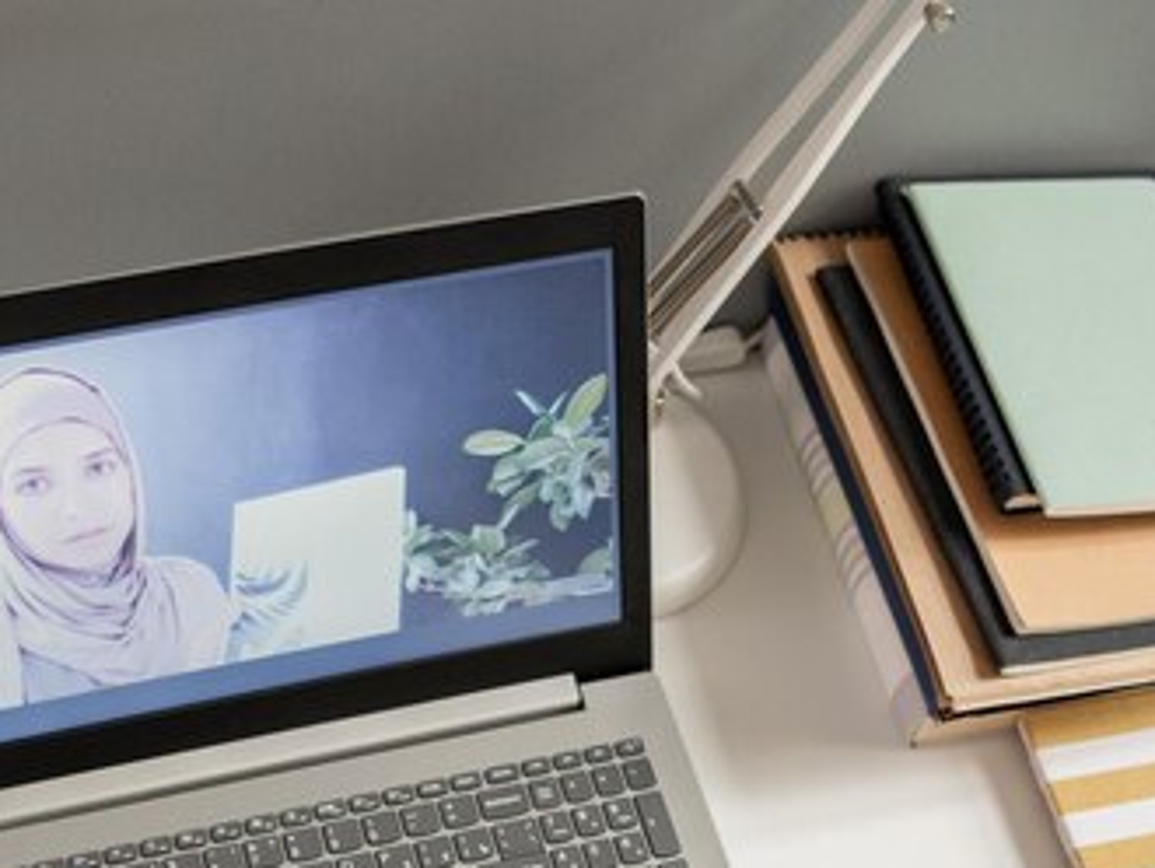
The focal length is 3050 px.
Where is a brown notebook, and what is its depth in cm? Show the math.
Location: (925, 558)
Opposite edges: (771, 271), (1135, 684)
Apparent span = sqrt((1135 - 771)^2 + (684 - 271)^2) = 551 px
Real span: about 24.3 cm
Depth = focal length * real span / apparent span = 3050 * 24.3 / 551 = 134.5 cm
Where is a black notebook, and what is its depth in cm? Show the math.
Location: (964, 540)
Opposite edges: (817, 285), (1146, 649)
Apparent span = sqrt((1146 - 817)^2 + (649 - 285)^2) = 491 px
Real span: about 22.0 cm
Depth = focal length * real span / apparent span = 3050 * 22.0 / 491 = 136.7 cm
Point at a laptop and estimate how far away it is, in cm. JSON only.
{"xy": [306, 694], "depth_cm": 131.5}
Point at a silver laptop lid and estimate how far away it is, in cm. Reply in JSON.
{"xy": [236, 495], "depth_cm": 124.5}
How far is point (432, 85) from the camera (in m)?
1.321
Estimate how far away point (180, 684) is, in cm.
129.7
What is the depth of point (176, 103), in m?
1.297
